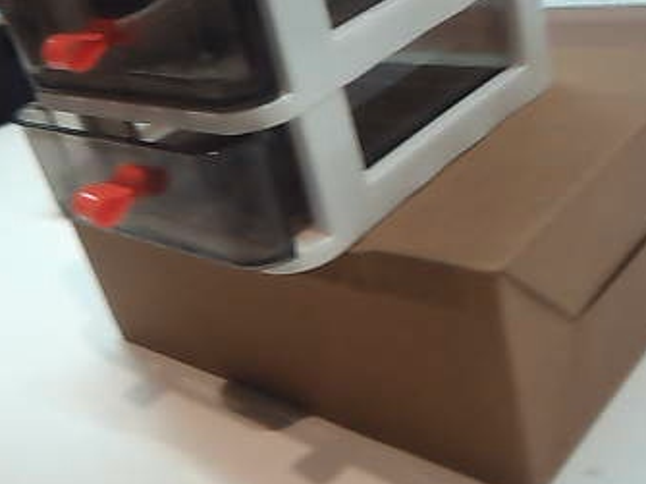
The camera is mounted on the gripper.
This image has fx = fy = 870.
Q1. pixel (450, 124) or pixel (76, 326) nearer to camera
A1. pixel (450, 124)

Q2. Looking at this photo, is pixel (14, 22) farther from the camera than pixel (47, 228)? True or false?
A2. false

Q3. Does the gap between the lens and pixel (78, 64) exceed 20 in? True or false?
A3. false

Q4. Along the viewing direction, how far away is pixel (319, 330)?
A4. roughly 12.5 in

